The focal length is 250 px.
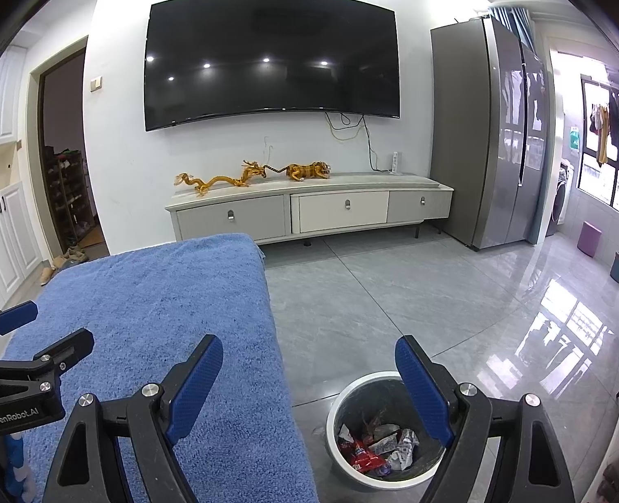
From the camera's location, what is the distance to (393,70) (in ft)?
4.193

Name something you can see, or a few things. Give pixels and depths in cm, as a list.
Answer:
- blue-towelled table (158, 314): 31.5 cm
- big TV (268, 56): 107.6 cm
- grey fridge (489, 138): 117.5 cm
- white round trash bin (336, 420): 37.5 cm
- TV cabinet (309, 209): 134.0 cm

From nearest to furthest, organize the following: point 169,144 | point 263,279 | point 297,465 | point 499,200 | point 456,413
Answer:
1. point 456,413
2. point 297,465
3. point 263,279
4. point 169,144
5. point 499,200

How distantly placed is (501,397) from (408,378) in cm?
87.9

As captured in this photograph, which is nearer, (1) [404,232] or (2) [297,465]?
(2) [297,465]

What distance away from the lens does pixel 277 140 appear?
1.388 m

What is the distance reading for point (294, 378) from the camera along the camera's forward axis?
2.382 feet

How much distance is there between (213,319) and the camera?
312mm

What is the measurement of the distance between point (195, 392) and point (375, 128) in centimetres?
177.1

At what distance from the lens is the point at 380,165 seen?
5.433 ft

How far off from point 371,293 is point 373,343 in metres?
0.312

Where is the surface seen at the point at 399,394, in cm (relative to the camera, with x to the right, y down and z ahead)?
(19.2, 29.8, 44.5)

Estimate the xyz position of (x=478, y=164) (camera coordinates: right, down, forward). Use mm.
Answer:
(1109, -602, 1321)

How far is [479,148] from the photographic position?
1.273m

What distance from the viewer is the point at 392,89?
1343 millimetres

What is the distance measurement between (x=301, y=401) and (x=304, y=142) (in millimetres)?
1363

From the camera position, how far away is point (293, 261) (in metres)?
1.384

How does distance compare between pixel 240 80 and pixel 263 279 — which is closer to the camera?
pixel 263 279
